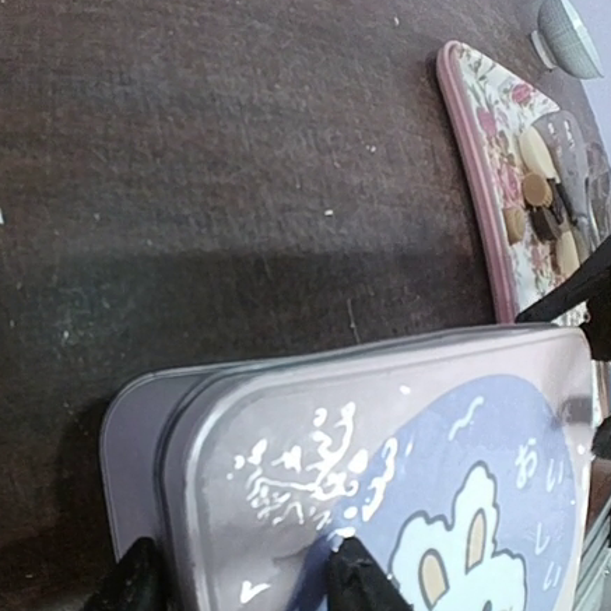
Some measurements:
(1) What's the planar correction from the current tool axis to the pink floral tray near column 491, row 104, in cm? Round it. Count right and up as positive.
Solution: [17, 11]
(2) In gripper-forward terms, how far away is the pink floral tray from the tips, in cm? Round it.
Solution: 25
